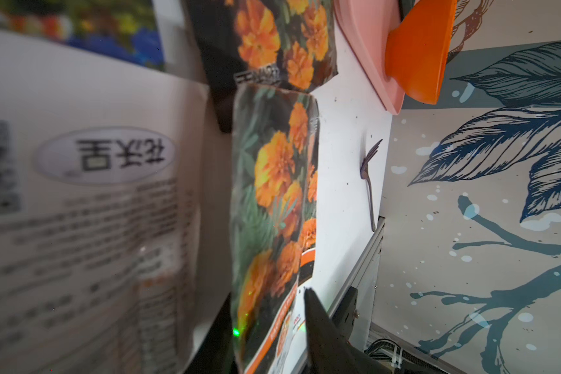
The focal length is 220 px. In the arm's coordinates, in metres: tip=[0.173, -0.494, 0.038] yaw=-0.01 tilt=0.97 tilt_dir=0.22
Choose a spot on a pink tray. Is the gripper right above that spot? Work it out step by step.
Pink tray: pixel (365, 3)
Spot straight below the gripper: (273, 298)
Error right in the image ≈ 0.150 m
Error up in the image ≈ 0.152 m
Image right, in the arm's axes = (cos(yaw), sin(yaw)) = (cos(-0.01), sin(-0.01)) = (1.000, -0.010)
Image up, in the arm's axes = (-sin(yaw), cos(yaw)) = (0.010, 1.000)
Move = error right × image right + error up × image up = 0.150 × (1.000, -0.010) + 0.152 × (0.010, 1.000) = (0.152, 0.150) m
New position = tip + move = (0.173, -0.494) + (0.152, 0.150) = (0.325, -0.344) m
Distance to move = √(0.152² + 0.150²) = 0.214 m
Lined up (within 0.02 m)? 0.214 ≥ 0.02, so no
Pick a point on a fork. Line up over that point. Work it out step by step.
Fork: pixel (371, 153)
Spot straight below the gripper: (273, 298)
Error right in the image ≈ 0.218 m
Error up in the image ≈ 0.024 m
Image right, in the arm's axes = (cos(yaw), sin(yaw)) = (cos(-0.01), sin(-0.01)) = (1.000, -0.010)
Image up, in the arm's axes = (-sin(yaw), cos(yaw)) = (0.010, 1.000)
Move = error right × image right + error up × image up = 0.218 × (1.000, -0.010) + 0.024 × (0.010, 1.000) = (0.218, 0.022) m
New position = tip + move = (0.173, -0.494) + (0.218, 0.022) = (0.391, -0.472) m
Distance to move = √(0.218² + 0.022²) = 0.219 m
Lined up before the move (within 0.02 m)? 0.219 ≥ 0.02, so no
